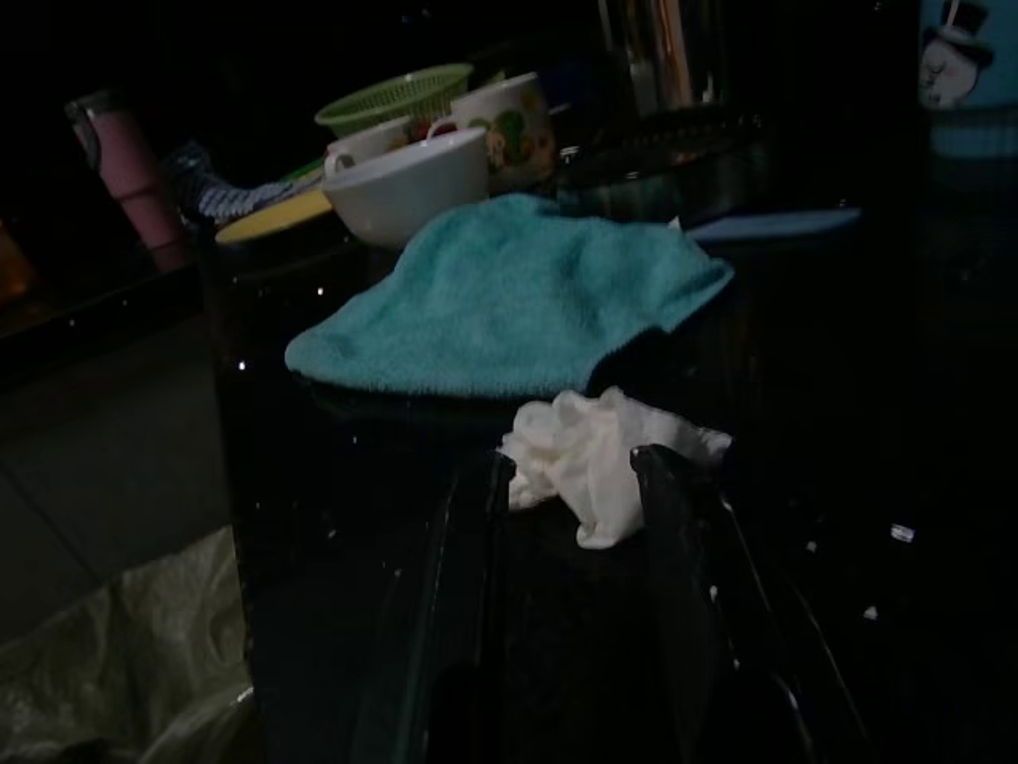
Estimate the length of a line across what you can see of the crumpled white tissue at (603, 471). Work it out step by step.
Real span ≈ 3.8 cm
Edges: (575, 538), (633, 400)
Apparent span = √((633 − 575)² + (538 − 400)²) = 150 px
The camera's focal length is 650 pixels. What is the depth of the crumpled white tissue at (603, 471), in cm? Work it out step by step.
Depth = focal length × real span ÷ apparent span = 650 × 3.8 ÷ 150 = 16.5 cm
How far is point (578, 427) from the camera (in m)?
0.176
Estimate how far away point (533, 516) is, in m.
0.176
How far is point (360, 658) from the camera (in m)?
0.153
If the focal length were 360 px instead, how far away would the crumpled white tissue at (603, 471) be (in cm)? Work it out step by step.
Depth = focal length × real span ÷ apparent span = 360 × 3.8 ÷ 150 = 9.1 cm
